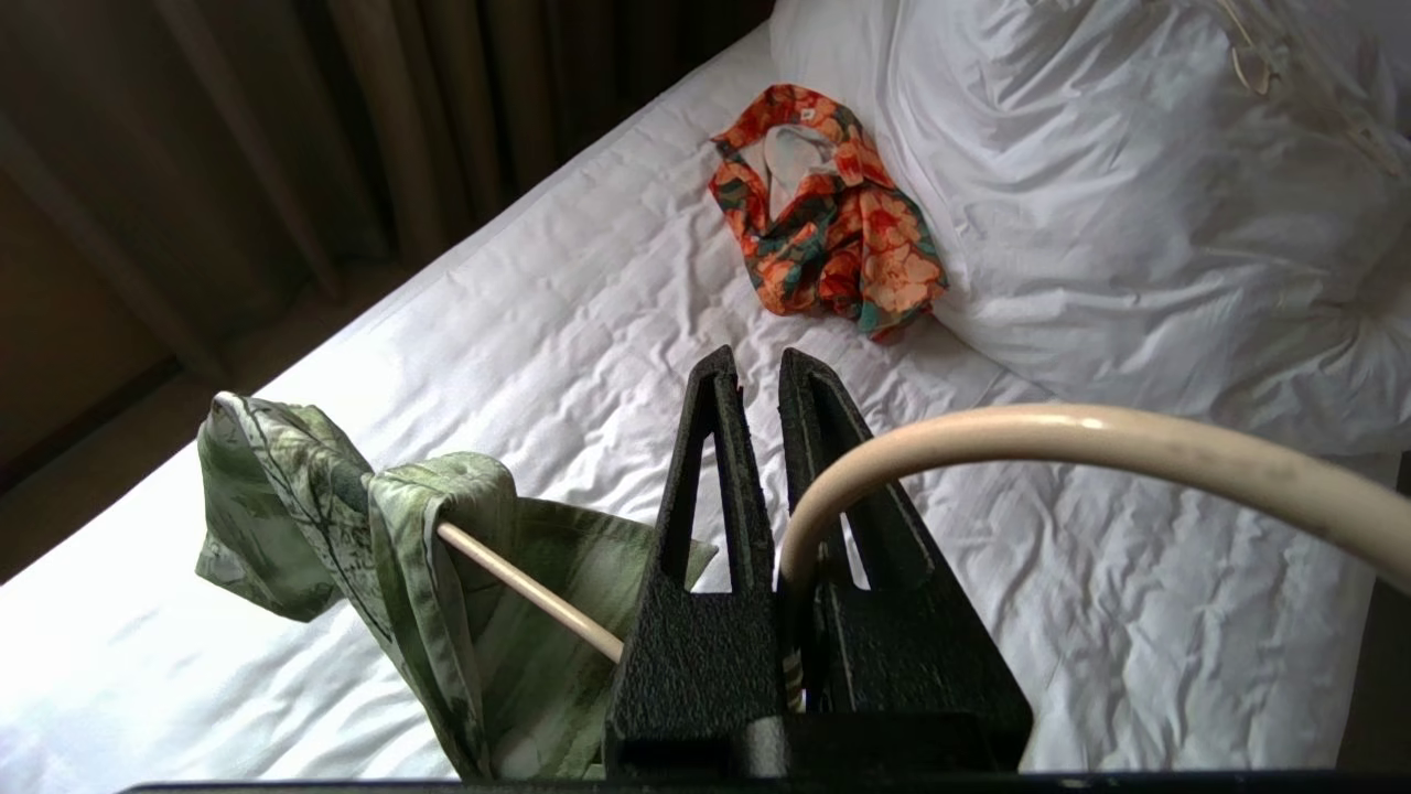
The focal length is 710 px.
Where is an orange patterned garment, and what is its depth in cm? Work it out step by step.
Location: (830, 229)
Opposite edges: (744, 258), (888, 177)
Size in pixels = √((888 − 744)² + (258 − 177)²) = 165 px
True size ≈ 22.3 cm
Depth = focal length × true size ÷ size in pixels = 710 × 22.3 ÷ 165 = 96.0 cm
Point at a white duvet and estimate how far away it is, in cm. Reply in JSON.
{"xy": [1173, 613], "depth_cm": 77.6}
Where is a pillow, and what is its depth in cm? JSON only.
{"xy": [1143, 150], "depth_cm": 77.4}
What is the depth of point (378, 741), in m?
0.645
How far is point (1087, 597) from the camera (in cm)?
77.9
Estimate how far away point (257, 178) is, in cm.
154.9
